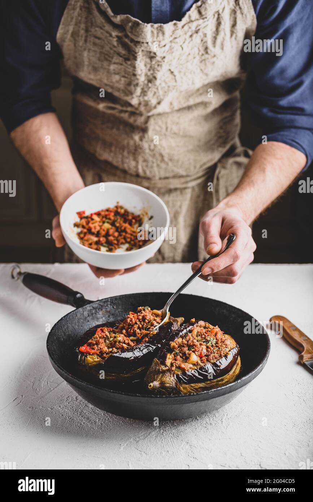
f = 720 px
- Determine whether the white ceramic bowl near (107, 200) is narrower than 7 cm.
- no
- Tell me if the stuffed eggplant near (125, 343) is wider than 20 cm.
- no
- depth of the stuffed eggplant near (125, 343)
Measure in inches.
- approximately 34.7 in
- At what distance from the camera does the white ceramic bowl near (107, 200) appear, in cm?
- approximately 116.0 cm
